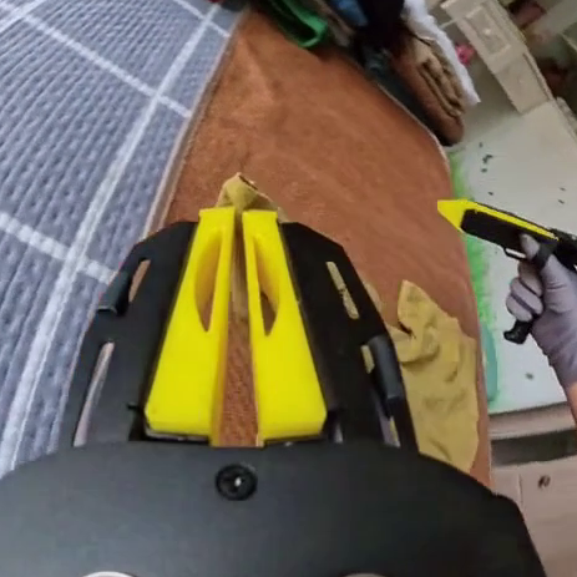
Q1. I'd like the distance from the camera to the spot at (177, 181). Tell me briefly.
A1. Looks like 46 centimeters.

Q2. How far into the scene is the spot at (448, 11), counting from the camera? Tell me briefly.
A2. Roughly 158 centimeters.

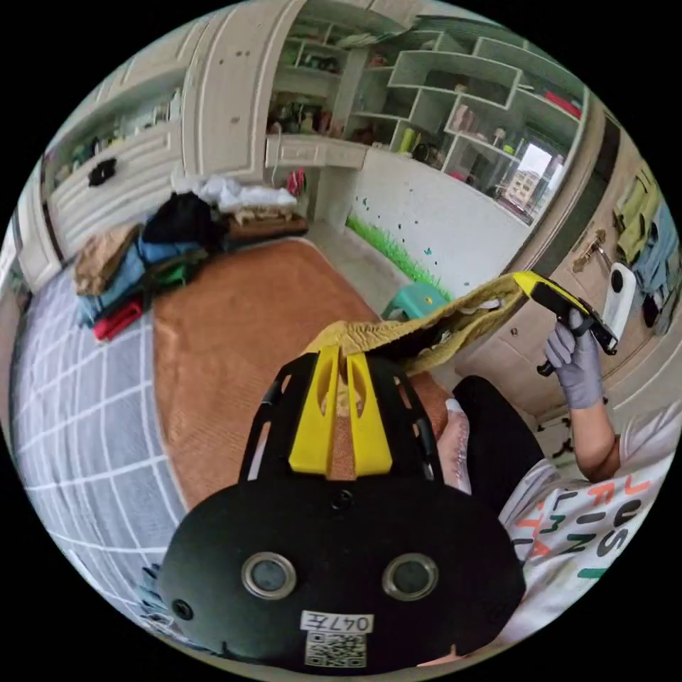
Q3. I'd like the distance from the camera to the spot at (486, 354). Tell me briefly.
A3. Looks like 159 centimeters.

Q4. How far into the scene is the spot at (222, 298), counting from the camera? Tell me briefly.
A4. Roughly 86 centimeters.

